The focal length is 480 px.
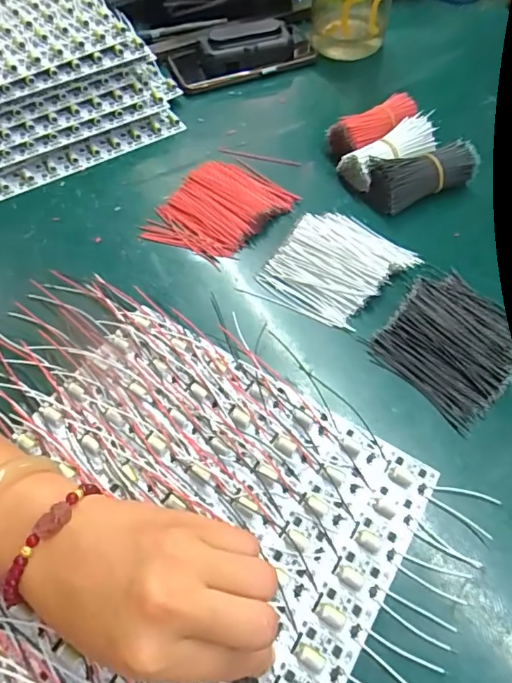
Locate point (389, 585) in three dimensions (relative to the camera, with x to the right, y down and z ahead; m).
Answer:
(0.075, 0.137, 0.269)

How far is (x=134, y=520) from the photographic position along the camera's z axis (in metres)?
0.232

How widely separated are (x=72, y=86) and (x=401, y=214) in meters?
0.333

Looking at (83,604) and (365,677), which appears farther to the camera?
(365,677)

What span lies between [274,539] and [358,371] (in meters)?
0.130

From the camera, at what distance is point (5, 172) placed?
44.8 cm

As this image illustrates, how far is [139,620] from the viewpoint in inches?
7.63

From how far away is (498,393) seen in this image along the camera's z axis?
1.058 feet

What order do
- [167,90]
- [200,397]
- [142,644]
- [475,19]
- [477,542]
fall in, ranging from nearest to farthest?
[142,644] → [477,542] → [200,397] → [167,90] → [475,19]

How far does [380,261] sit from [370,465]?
0.528 feet

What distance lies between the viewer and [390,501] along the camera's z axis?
29.4cm

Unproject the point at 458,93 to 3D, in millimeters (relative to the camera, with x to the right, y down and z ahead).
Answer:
(217, -266, 515)

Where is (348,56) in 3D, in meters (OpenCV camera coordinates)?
(0.108, -0.333, 0.560)

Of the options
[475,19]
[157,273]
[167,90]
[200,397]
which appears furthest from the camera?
[475,19]

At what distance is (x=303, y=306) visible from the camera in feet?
1.226

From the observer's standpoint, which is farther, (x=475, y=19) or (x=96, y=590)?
(x=475, y=19)

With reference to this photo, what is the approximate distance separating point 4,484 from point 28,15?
0.493 m

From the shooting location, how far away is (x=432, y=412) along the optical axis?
1.069 feet

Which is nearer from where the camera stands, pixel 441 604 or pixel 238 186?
pixel 441 604

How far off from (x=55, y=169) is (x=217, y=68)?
21.2 centimetres

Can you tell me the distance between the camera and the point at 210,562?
216 millimetres

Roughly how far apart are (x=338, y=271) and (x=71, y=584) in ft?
0.886

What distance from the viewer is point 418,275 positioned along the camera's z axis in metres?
0.380
